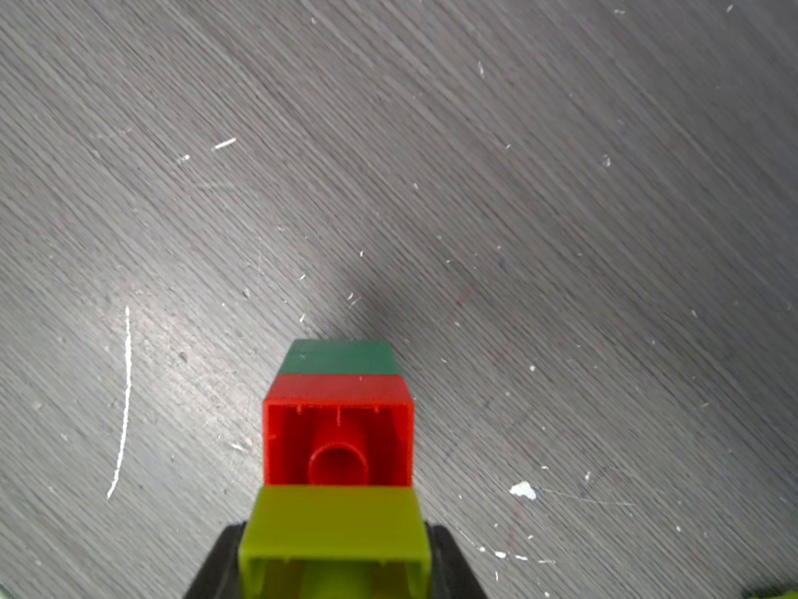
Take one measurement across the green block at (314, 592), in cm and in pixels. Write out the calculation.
Actual size ≈ 2.9 cm
Endpoints: (243, 592), (427, 592)
Apparent size = 427 − 243 = 184 px
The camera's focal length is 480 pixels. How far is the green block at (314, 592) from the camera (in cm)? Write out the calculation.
Depth = focal length × actual size ÷ apparent size = 480 × 2.9 ÷ 184 = 7.6 cm
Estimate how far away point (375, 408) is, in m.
0.101
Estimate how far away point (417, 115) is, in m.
0.191
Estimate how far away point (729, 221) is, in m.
0.191
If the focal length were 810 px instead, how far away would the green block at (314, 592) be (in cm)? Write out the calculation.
Depth = focal length × actual size ÷ apparent size = 810 × 2.9 ÷ 184 = 12.8 cm
